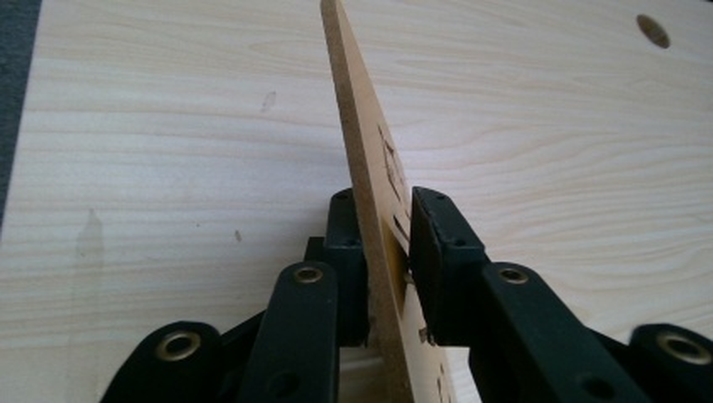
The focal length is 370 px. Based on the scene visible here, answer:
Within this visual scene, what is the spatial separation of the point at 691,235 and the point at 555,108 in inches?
6.02

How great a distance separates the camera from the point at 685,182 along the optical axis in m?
0.321

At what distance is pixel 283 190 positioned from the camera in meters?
0.192

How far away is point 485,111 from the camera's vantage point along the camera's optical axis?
267mm

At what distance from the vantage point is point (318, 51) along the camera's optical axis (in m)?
0.236

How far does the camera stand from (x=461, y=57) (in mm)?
281

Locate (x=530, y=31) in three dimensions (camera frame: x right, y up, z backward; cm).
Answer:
(15.7, 15.5, -32.7)

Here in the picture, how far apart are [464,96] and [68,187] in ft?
0.794

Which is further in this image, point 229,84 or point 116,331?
point 229,84

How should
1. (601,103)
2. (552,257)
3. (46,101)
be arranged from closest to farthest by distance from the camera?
(46,101), (552,257), (601,103)

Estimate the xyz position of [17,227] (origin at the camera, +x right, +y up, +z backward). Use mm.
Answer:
(-138, -10, -148)

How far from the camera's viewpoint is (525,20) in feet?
1.085

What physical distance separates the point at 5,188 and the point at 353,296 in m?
0.169

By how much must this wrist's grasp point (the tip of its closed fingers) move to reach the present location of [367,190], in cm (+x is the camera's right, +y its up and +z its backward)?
(-0.7, 1.0, 3.2)

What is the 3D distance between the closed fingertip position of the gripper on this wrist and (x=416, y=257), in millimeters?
19

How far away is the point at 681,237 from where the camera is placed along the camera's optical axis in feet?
0.955

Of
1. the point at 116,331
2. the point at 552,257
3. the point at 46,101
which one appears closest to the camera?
the point at 116,331

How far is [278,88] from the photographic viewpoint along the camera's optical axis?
0.215 metres

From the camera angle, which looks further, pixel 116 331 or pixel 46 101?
pixel 46 101

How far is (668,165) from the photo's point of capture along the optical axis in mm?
322

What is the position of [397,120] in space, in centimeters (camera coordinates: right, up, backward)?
(2.6, 5.3, -23.5)

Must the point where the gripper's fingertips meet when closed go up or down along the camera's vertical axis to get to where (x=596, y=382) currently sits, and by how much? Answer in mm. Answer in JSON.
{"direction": "down", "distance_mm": 17}

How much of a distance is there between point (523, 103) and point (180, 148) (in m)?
0.248

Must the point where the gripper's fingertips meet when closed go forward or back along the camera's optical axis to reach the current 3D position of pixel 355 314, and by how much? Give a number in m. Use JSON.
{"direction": "back", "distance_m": 0.032}

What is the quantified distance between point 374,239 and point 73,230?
14.5 centimetres

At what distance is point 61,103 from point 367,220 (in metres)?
0.176

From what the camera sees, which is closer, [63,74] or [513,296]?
[513,296]
